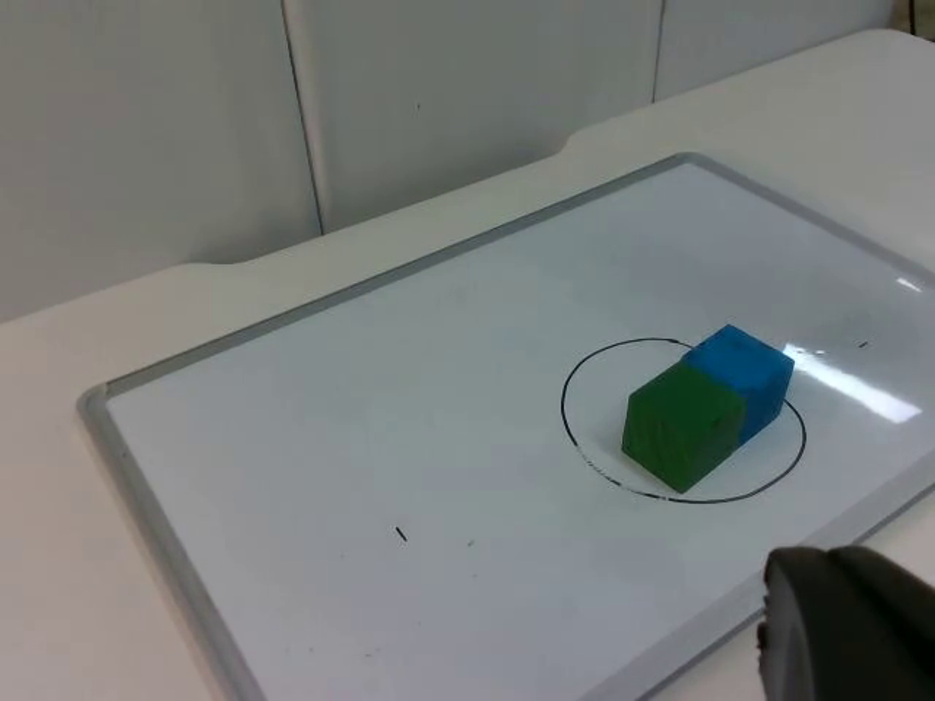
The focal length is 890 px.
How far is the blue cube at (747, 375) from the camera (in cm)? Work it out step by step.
True size ≈ 6.1 cm
Endpoints: (717, 332), (775, 415)
Size in the image = √((775 − 717)² + (415 − 332)²) = 101 px
Distance from the camera = focal length × true size / size in the image = 890 × 6.1 / 101 = 53.8 cm
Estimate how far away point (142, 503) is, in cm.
53.6
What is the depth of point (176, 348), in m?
0.655
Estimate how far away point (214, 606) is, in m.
0.478
